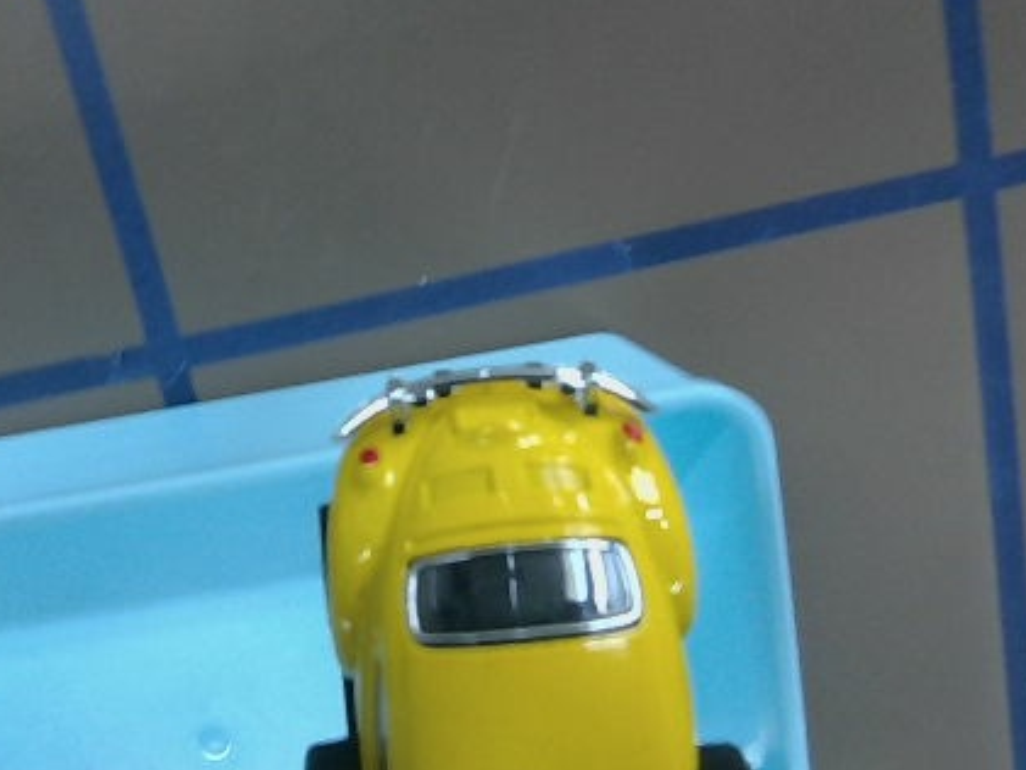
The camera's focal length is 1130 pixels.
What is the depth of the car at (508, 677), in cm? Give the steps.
Real size ≈ 4.2 cm
Endpoints: (348, 682), (687, 672)
Apparent size = sqrt((687 - 348)^2 + (682 - 672)^2) = 339 px
Distance = focal length * real size / apparent size = 1130 * 4.2 / 339 = 14.0 cm
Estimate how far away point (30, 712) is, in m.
0.35
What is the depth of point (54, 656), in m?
0.35
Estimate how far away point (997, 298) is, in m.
0.33
